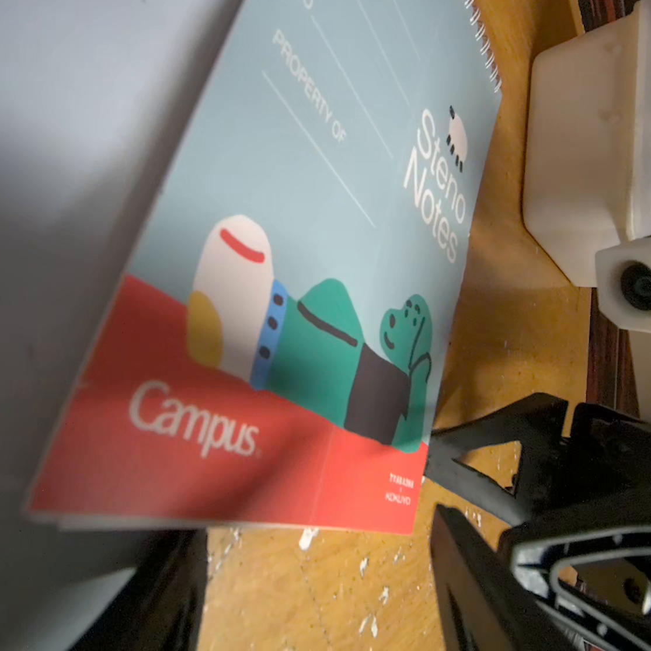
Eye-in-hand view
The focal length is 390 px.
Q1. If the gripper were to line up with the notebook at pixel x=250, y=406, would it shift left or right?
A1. left

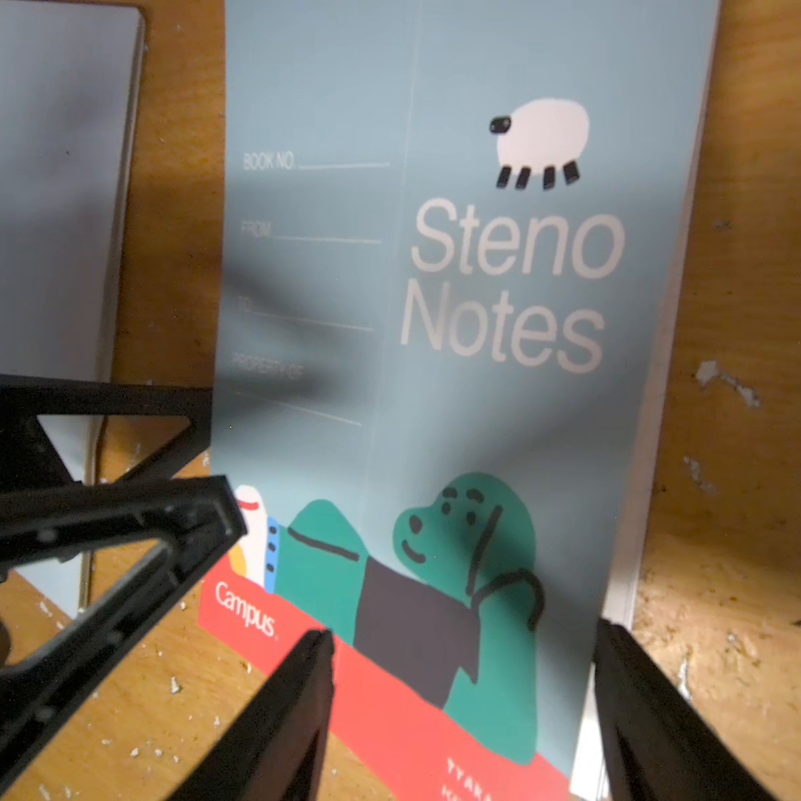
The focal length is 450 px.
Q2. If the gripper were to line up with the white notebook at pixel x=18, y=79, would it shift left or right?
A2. left

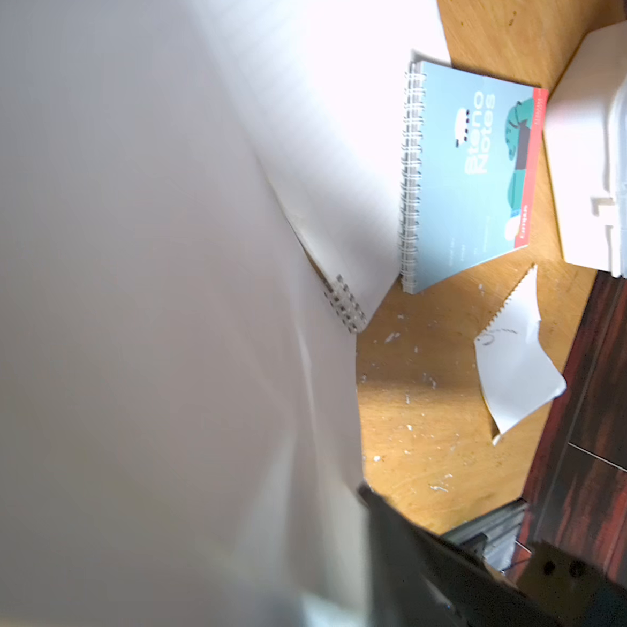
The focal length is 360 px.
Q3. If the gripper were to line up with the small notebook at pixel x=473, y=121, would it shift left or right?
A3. right

